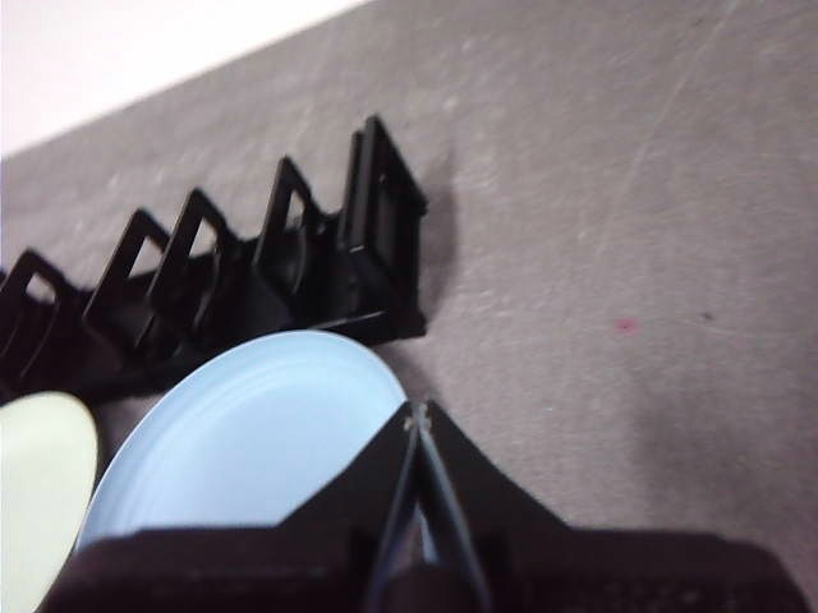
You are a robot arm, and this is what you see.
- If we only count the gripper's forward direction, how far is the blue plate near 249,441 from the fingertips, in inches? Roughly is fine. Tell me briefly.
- That'd be 7 in.
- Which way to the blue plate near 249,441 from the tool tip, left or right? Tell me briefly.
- My answer: left.
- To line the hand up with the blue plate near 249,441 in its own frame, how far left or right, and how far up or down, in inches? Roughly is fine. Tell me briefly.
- Move the gripper 4 in left and 5 in down.
